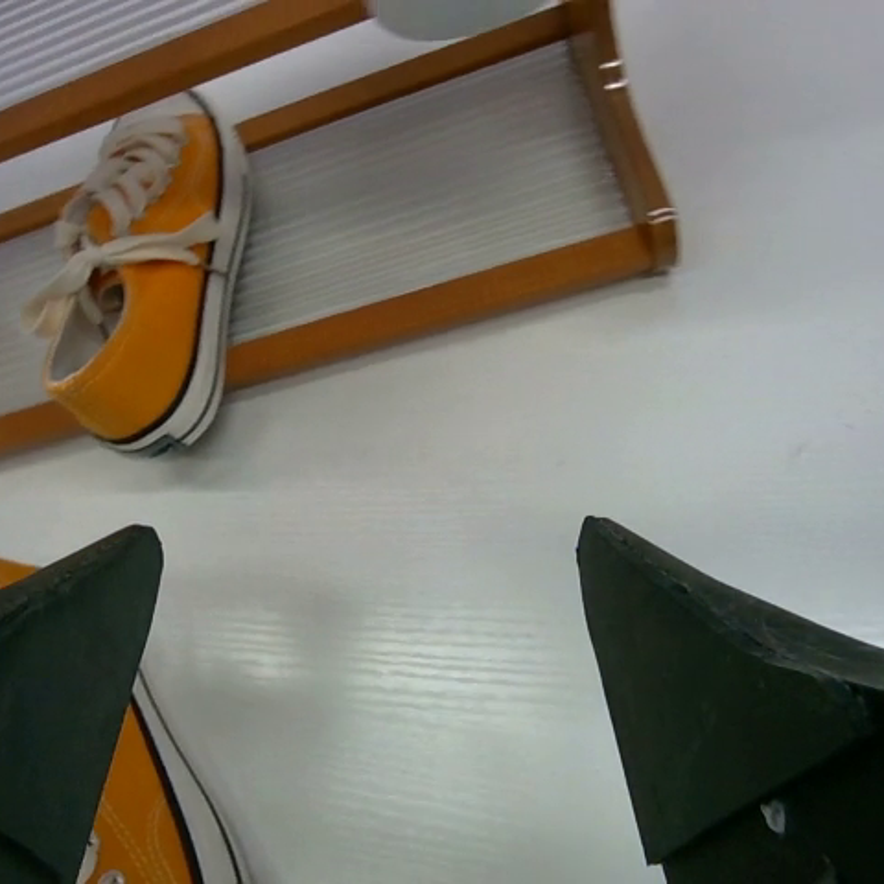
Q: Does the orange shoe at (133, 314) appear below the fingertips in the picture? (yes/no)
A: no
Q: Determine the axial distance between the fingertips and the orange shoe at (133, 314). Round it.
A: ~7 inches
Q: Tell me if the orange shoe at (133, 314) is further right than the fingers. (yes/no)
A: no
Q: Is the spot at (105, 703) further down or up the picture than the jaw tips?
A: down
